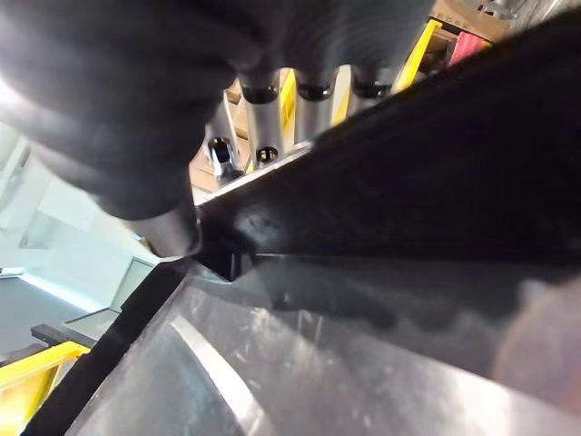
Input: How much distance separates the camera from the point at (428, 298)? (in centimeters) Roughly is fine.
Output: 7
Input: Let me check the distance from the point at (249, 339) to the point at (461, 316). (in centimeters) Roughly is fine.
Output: 8
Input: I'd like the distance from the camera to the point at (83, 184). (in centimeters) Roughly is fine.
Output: 7
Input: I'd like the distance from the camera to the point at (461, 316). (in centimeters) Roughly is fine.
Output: 6
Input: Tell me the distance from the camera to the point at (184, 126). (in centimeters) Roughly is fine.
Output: 7
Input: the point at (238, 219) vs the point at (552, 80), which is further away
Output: point at (238, 219)
